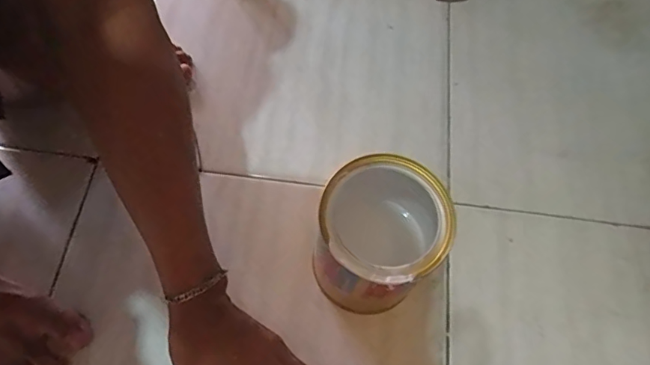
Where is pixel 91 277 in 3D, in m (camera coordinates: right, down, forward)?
(-0.241, 0.098, 0.493)

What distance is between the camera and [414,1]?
65.6cm

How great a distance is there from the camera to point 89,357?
460 millimetres

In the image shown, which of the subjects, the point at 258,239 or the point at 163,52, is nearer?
the point at 163,52

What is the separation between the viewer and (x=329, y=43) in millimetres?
630

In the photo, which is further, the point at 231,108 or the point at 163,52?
the point at 231,108

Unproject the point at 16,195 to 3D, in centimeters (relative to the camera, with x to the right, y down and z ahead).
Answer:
(-33.4, 1.4, 51.6)

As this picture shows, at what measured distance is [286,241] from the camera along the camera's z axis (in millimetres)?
512

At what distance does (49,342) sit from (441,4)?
608 millimetres

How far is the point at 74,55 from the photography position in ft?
1.116

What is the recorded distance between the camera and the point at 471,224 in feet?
1.727

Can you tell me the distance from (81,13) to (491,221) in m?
0.438

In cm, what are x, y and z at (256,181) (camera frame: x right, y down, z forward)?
(-7.7, -0.1, 53.6)

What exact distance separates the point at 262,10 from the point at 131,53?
337mm

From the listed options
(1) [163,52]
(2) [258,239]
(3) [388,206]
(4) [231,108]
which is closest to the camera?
(1) [163,52]

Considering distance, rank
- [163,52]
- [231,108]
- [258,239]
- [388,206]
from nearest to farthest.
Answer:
[163,52] → [388,206] → [258,239] → [231,108]

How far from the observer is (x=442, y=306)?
487mm

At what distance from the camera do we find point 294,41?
625 millimetres

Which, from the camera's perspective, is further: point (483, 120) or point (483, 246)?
point (483, 120)

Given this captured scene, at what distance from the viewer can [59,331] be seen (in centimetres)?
44.0

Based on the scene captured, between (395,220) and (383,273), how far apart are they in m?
0.110

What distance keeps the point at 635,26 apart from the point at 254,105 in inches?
20.95

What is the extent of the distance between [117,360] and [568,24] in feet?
2.301
